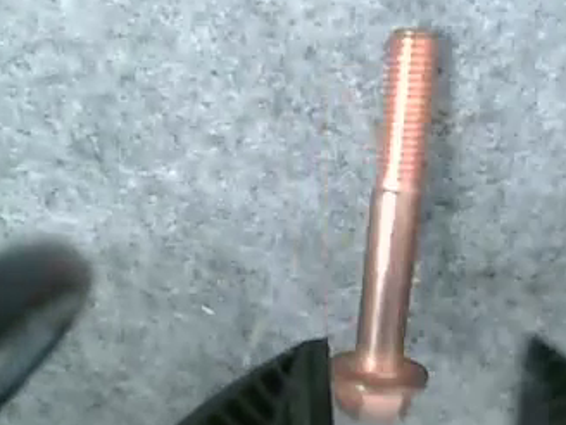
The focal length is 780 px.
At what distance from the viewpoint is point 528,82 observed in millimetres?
150

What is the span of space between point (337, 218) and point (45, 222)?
6.4cm

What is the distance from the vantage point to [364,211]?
0.547 feet

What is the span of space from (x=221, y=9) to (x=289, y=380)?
0.247 feet

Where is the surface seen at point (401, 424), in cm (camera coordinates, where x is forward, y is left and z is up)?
(19.0, -2.9, -5.2)

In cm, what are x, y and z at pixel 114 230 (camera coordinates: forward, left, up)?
(17.8, 3.7, -0.4)

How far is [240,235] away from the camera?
0.571 ft

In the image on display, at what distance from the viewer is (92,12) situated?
0.519 ft

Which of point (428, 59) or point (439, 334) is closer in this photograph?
point (428, 59)

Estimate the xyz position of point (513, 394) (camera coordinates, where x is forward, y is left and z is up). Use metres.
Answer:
(0.181, -0.055, -0.044)

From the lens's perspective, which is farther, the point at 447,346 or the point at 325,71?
the point at 447,346

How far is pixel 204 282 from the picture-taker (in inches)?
7.11

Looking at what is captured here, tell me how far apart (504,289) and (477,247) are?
12 millimetres

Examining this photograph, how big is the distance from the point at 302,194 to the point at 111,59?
0.153ft

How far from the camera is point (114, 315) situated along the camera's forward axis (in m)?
0.19

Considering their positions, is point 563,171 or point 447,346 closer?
point 563,171

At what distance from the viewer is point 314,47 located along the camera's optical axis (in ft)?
0.51

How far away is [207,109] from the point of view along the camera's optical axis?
16.3cm

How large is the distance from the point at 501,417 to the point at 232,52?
4.19 inches

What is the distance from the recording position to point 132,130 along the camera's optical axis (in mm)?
167
